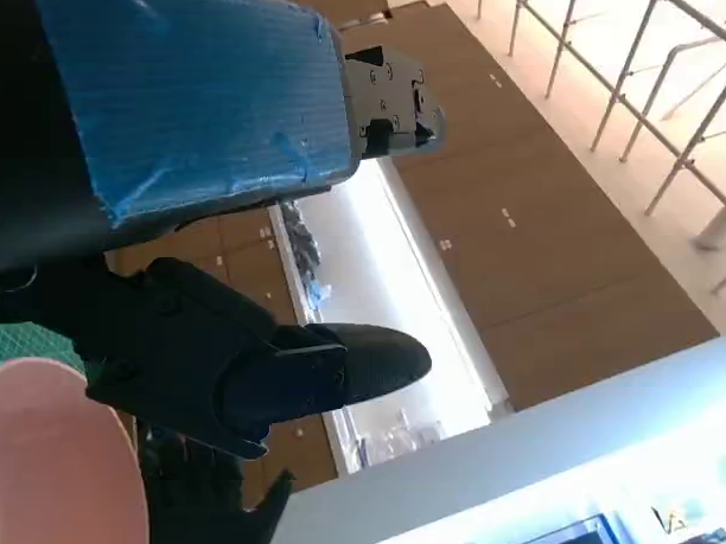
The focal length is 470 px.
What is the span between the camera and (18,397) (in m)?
0.29

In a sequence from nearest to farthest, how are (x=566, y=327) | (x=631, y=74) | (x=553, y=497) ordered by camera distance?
(x=553, y=497) → (x=566, y=327) → (x=631, y=74)

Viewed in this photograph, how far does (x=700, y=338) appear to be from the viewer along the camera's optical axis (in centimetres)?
163.5

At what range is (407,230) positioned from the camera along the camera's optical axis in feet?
6.87

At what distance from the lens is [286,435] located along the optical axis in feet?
5.29

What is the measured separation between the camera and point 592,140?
2.52 m

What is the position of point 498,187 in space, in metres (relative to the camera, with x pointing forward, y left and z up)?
(2.084, -0.608, 0.377)

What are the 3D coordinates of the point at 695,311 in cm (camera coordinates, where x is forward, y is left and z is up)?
(168.6, -121.7, -14.3)

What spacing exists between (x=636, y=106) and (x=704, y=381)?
2.03 meters

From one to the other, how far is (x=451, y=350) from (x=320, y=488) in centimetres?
102.5

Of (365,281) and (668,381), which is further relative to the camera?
(365,281)

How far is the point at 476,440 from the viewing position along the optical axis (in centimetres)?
100.0

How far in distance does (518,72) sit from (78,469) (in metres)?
3.10

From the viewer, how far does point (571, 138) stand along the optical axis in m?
2.56

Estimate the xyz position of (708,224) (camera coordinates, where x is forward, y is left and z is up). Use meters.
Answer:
(2.147, -1.610, 0.221)

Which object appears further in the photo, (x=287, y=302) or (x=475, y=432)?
(x=287, y=302)

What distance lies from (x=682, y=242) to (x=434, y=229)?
1206mm

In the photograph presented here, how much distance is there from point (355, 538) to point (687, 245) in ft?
6.85

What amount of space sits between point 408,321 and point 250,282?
687 mm

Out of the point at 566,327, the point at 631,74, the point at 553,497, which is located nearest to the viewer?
the point at 553,497

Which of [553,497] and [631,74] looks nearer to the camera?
[553,497]

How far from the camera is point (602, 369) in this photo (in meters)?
1.63

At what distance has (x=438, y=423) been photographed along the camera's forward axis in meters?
1.76
